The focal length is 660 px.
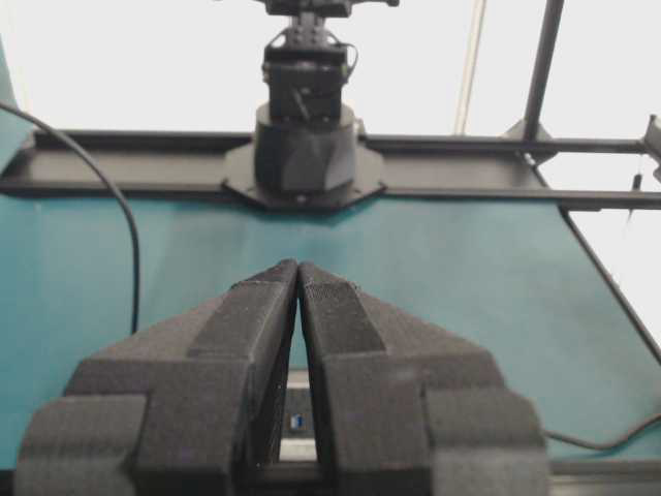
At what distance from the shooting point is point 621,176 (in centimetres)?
91.9

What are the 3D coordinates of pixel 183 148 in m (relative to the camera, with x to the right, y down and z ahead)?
(-0.202, -0.143, 0.984)

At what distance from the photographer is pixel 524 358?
0.58m

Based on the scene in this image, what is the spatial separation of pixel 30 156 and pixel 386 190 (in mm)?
523

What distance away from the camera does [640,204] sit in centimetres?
83.8

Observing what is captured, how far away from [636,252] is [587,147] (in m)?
0.29

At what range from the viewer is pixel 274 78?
27.70 inches

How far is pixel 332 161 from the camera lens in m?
0.79

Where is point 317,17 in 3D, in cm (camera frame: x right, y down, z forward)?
(-0.1, -23.5, 67.9)

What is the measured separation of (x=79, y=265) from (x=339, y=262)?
0.925ft

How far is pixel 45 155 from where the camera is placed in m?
0.96

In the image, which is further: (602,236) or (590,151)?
(590,151)

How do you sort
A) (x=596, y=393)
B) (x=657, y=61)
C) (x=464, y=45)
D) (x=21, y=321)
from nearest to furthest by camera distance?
(x=596, y=393) < (x=21, y=321) < (x=657, y=61) < (x=464, y=45)

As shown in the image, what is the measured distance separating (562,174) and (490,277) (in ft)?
1.02

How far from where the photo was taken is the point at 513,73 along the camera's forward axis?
3.800 ft

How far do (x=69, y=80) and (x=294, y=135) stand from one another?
607mm

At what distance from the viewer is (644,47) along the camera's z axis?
1.04 m

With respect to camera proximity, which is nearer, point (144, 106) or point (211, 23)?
point (211, 23)

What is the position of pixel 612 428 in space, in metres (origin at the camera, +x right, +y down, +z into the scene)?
(0.231, 0.144, 0.512)

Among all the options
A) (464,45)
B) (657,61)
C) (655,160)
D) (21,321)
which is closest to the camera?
(21,321)

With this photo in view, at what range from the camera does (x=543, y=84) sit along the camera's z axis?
943 mm

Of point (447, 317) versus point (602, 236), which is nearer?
point (447, 317)

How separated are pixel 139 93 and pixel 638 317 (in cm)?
89.8
